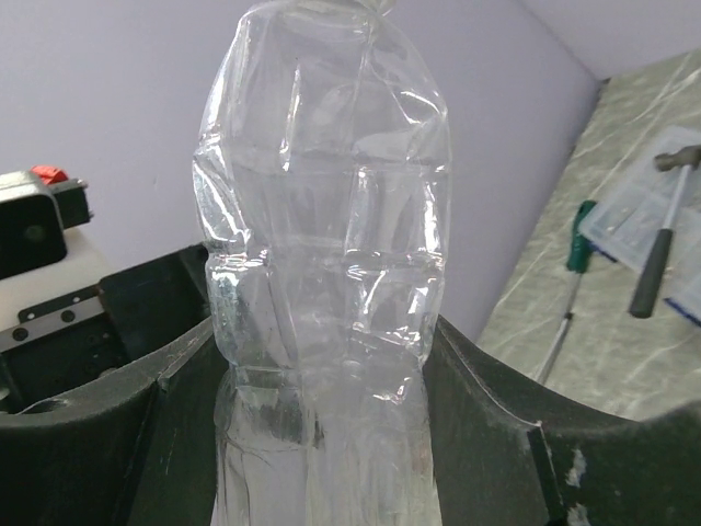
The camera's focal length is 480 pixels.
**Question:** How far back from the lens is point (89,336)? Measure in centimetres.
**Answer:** It's 22.2 centimetres away.

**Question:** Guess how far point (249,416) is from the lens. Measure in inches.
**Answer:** Maybe 5.2 inches.

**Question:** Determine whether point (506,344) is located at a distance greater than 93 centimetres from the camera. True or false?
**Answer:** false

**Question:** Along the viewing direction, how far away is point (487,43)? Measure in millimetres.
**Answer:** I'd estimate 643 millimetres.

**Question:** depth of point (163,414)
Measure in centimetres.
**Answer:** The depth is 8.4 centimetres.

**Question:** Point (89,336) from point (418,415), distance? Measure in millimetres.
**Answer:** Close to 165 millimetres.

